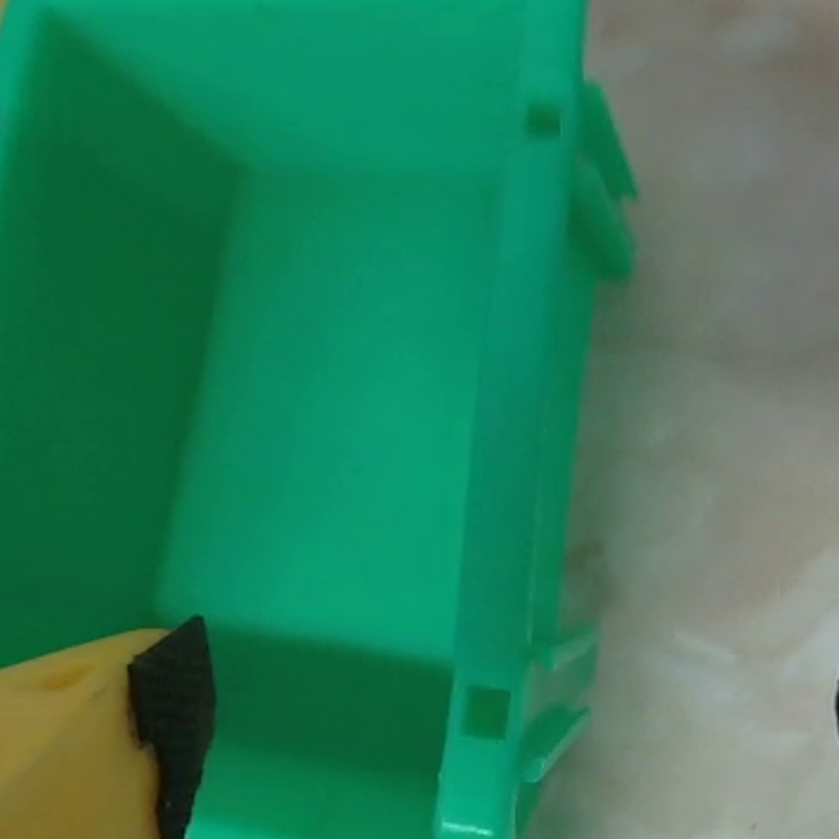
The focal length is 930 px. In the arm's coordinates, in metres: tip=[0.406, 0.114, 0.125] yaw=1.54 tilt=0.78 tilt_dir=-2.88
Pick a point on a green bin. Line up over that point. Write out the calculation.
Green bin: at (235, 362)
Where the gripper would land: (665, 637)
Offset right in the image ~ -0.105 m
Offset up in the image ~ 0.065 m
Image right, in the arm's axes = (cos(yaw), sin(yaw)) = (cos(1.54), sin(1.54)) = (0.031, 1.000)
Image up, in the arm's axes = (-sin(yaw), cos(yaw)) = (-1.000, 0.031)
Move = offset right * image right + offset up * image up = -0.105 * (0.031, 1.000) + 0.065 * (-1.000, 0.031) = (-0.068, -0.103) m
New position = tip + move = (0.406, 0.114) + (-0.068, -0.103) = (0.338, 0.011) m
Distance to move = sqrt((-0.068)**2 + (-0.103)**2) = 0.123 m
Already lined up (within 0.02 m)? 0.123 >= 0.02, so no
